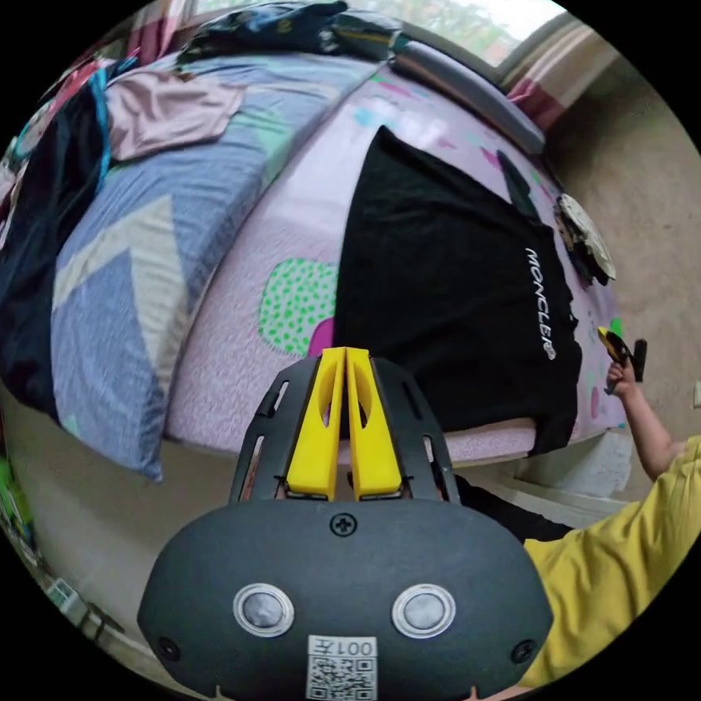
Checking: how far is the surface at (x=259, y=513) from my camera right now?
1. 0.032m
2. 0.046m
2.
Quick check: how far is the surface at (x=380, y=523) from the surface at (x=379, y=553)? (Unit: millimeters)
8mm
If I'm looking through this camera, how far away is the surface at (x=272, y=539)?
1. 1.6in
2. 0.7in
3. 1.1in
1.
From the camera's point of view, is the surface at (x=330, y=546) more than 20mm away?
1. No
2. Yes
2.
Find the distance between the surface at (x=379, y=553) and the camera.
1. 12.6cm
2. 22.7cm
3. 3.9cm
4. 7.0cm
3.
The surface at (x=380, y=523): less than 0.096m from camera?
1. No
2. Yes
2.
